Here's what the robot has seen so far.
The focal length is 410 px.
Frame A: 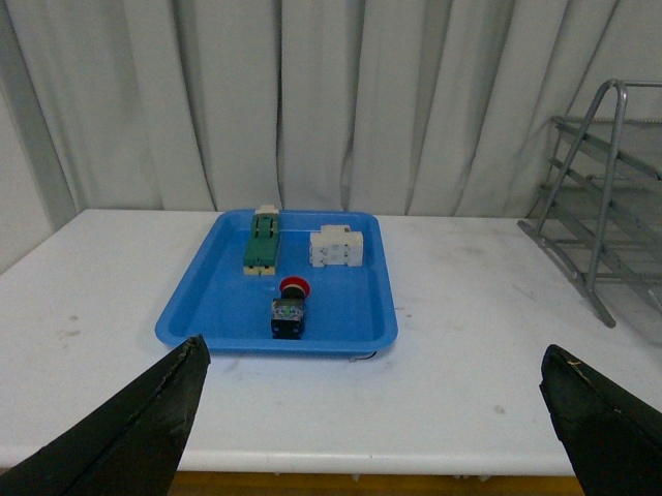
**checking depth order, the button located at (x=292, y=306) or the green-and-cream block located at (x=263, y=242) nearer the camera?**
the button

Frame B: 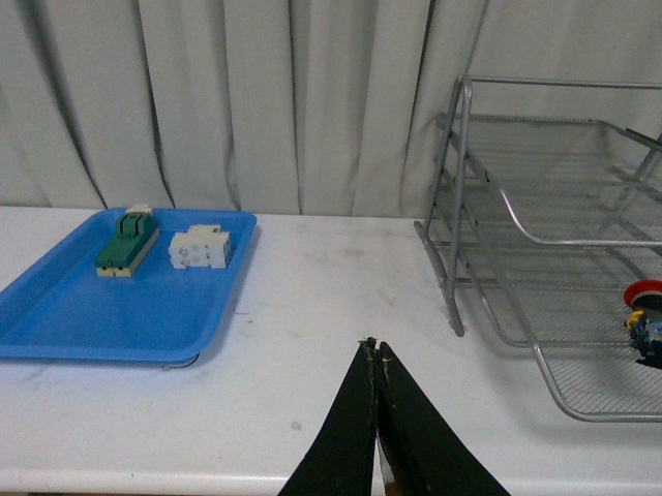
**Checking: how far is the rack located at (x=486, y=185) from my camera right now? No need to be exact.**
43 centimetres

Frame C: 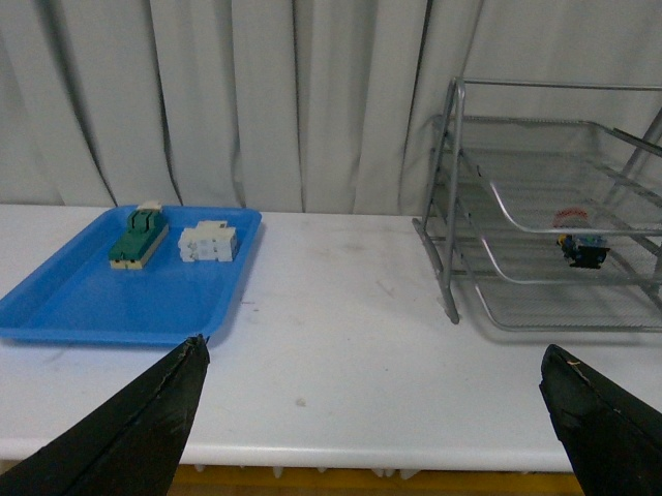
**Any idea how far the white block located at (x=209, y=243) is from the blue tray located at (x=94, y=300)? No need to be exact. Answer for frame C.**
17 centimetres

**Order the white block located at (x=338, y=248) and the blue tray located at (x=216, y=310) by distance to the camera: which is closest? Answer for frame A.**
the blue tray

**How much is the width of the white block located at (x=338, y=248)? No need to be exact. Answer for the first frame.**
8 centimetres

